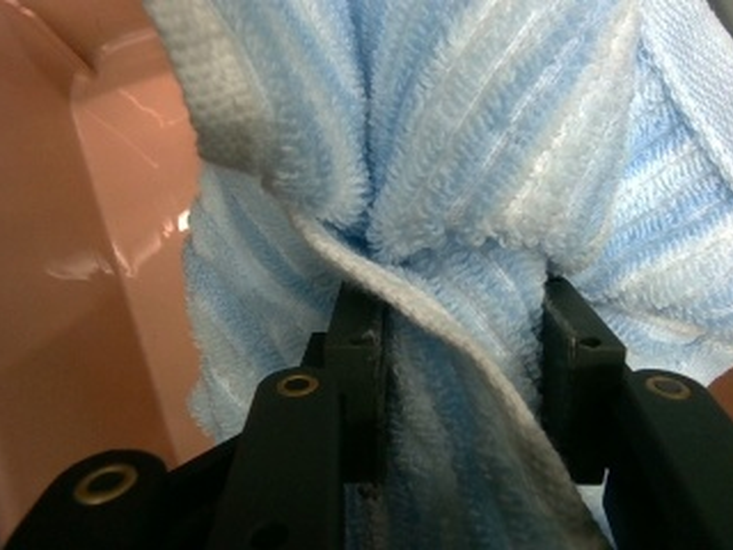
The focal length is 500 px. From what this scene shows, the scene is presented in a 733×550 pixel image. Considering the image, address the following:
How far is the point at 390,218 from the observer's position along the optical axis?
0.087 meters

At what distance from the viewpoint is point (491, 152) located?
0.081 m

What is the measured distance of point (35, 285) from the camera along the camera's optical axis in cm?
14.1

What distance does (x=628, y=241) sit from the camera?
0.307 ft

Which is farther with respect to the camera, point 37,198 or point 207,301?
point 37,198

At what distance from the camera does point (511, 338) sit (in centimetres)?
8.4

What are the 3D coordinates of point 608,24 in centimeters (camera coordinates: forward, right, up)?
(8.0, 4.1, 4.2)

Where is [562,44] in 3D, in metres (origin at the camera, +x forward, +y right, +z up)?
(0.079, 0.032, 0.038)

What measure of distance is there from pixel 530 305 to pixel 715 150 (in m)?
0.048

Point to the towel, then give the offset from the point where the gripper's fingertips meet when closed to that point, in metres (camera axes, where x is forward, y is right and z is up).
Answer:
(461, 173), offset (-0.030, -0.004, 0.023)

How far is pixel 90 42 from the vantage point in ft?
0.627

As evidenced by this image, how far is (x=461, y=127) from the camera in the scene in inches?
3.16

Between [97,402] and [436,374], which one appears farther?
[97,402]

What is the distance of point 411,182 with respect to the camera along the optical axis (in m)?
0.084

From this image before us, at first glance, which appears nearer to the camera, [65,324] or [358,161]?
[358,161]

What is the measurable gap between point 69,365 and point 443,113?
12.4 centimetres

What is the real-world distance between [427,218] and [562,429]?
4.1 cm

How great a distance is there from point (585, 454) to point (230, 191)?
0.092 meters
